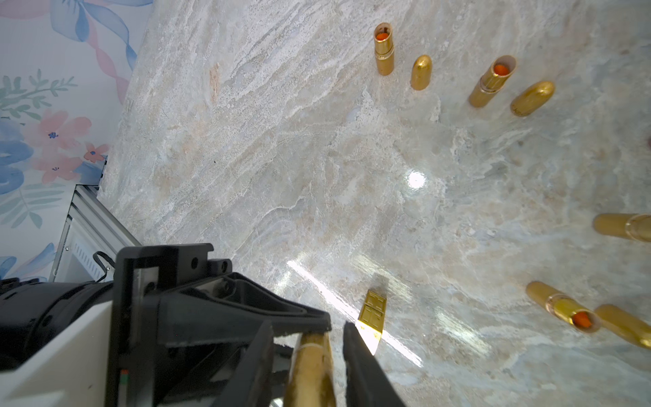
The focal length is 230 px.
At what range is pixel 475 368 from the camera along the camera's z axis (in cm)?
23.3

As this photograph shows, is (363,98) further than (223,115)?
No

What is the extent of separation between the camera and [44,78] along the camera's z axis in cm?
38.6

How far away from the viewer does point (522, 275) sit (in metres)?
0.219

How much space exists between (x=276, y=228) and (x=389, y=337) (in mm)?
187

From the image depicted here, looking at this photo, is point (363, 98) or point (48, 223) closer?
point (363, 98)

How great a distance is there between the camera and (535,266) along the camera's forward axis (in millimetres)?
216

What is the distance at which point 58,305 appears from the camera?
126 millimetres

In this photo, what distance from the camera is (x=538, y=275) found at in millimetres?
215

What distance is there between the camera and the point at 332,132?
0.287 m

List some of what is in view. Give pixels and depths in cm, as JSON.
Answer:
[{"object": "lipstick", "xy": [310, 377], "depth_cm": 7.6}]

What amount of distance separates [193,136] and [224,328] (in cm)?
34.5

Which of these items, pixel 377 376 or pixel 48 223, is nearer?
pixel 377 376

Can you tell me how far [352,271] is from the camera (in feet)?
0.915

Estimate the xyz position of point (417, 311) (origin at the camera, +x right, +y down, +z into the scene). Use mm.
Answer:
(118, 111, 253)

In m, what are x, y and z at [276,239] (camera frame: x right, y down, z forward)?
(-0.049, 0.046, 0.318)

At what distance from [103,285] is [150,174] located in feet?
1.105

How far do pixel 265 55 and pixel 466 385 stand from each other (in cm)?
44.2
